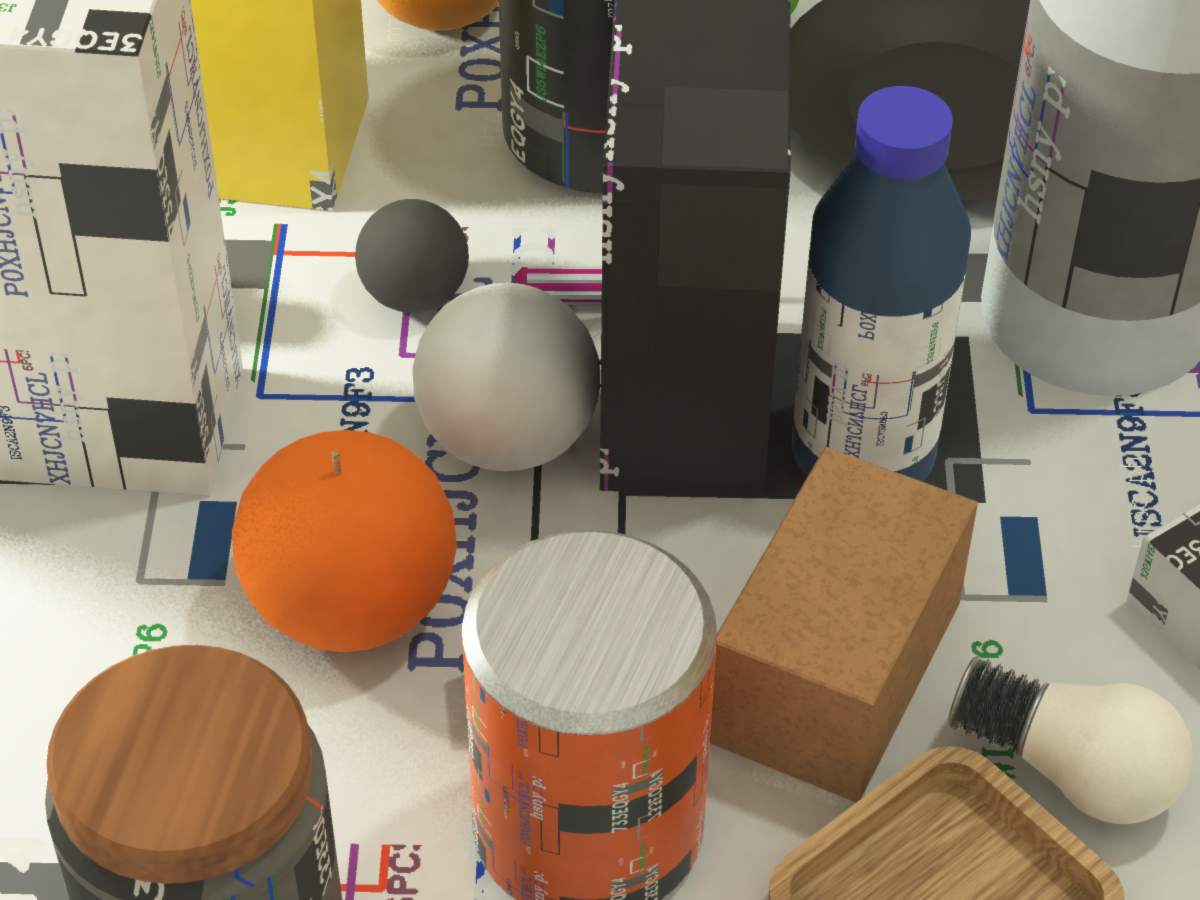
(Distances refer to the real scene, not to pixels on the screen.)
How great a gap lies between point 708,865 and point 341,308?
28.1 cm

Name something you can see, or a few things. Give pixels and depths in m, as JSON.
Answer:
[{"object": "jar", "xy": [189, 784], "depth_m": 0.697}, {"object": "can", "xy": [589, 717], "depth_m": 0.724}]

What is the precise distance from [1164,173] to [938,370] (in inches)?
3.96

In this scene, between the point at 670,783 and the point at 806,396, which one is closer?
the point at 670,783

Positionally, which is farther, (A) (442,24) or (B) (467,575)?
(A) (442,24)

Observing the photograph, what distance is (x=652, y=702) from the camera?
0.727 meters

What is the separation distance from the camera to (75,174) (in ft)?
2.643

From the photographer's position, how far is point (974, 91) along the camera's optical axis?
106.1 cm

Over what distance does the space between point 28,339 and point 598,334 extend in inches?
8.66

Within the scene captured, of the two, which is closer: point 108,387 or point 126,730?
point 126,730

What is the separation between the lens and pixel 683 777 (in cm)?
76.3

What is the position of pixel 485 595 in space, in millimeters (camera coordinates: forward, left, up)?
(751, 33, -42)

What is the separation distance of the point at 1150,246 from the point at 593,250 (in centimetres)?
22.2

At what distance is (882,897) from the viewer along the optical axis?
2.652 ft

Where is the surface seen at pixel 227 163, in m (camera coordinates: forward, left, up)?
(1.005, 0.145, 0.112)

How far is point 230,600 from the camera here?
888mm

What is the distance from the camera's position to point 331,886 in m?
0.746

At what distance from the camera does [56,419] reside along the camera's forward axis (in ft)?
2.936
